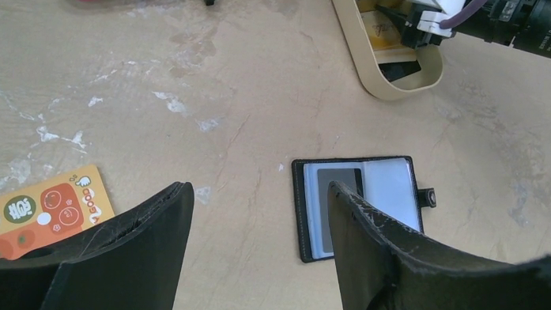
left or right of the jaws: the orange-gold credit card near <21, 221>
left
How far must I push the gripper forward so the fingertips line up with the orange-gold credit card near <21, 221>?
~4.7 cm
